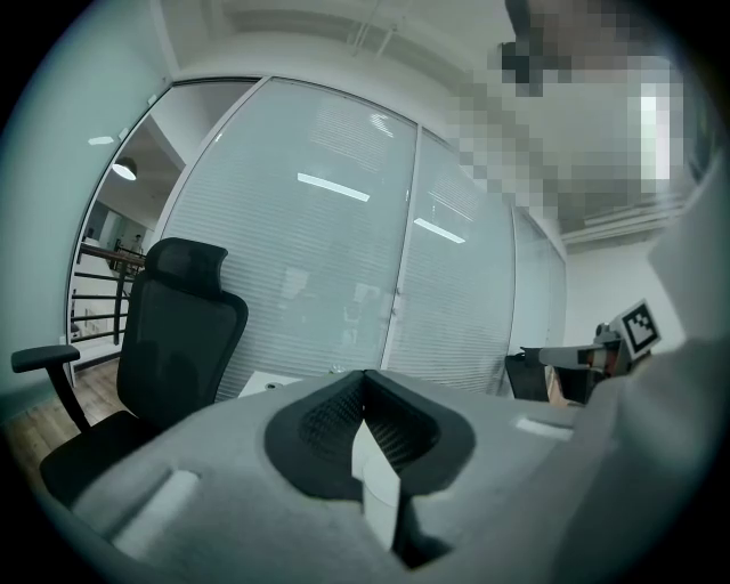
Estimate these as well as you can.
Pixel 261,178 sits deeper in the scene than pixel 224,309, by 0.156 metres.
Between pixel 345,274 and pixel 502,302, the one more in the foreground is pixel 345,274.
Pixel 236,157 appears at a camera distance of 0.562 metres.
Seen from the camera, pixel 381,335 lies at a depth of 0.747 metres.
The distance between the lens and pixel 487,277 is 1.011 metres.
Taking depth into account, pixel 502,302 and pixel 487,277 are 0.259 metres apart.
